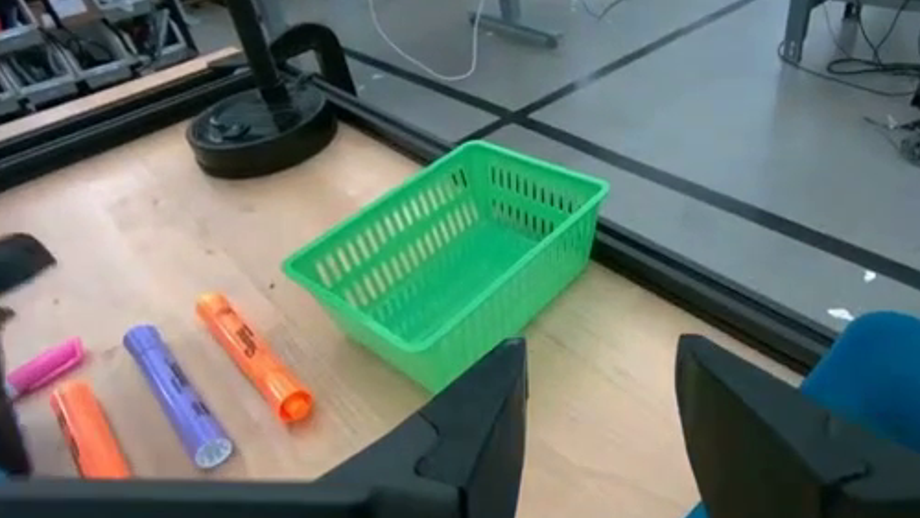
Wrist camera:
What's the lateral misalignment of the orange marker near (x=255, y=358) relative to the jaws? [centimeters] 16.4 centimetres left.
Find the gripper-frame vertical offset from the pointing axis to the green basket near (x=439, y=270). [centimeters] 8.7 centimetres down.
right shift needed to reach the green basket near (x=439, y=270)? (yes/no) No.
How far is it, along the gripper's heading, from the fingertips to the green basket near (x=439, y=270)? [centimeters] 25.8 centimetres.
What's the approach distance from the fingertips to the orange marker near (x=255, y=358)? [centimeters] 18.4 centimetres.
